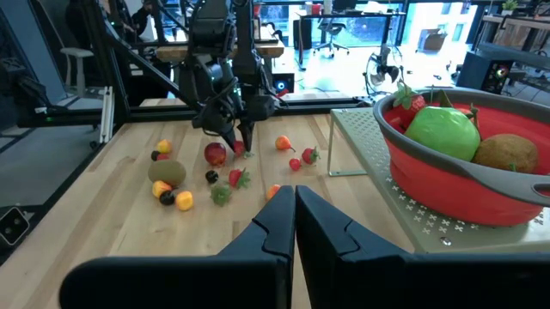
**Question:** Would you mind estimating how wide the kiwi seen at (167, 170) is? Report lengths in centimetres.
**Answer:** 4 cm.

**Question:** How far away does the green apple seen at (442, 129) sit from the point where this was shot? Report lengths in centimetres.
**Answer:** 27 cm.

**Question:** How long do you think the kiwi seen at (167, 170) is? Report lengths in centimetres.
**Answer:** 7 cm.

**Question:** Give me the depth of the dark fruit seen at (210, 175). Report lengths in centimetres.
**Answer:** 53 cm.

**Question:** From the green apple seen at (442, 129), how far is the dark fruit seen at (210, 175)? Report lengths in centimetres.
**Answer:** 39 cm.

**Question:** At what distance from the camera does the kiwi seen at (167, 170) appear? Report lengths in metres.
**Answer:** 0.51 m.

